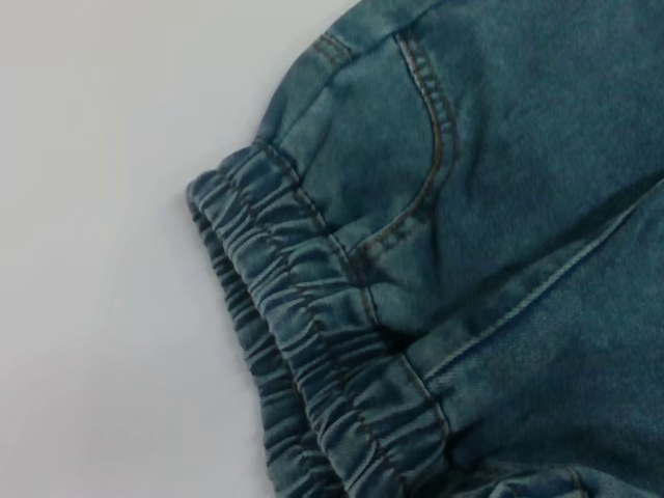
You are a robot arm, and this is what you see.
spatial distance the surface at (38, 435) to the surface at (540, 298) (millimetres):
195
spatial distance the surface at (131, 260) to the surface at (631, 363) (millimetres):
196
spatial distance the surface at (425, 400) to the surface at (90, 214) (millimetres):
159
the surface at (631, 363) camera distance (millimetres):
228
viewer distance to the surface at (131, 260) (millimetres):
262
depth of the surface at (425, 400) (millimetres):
220
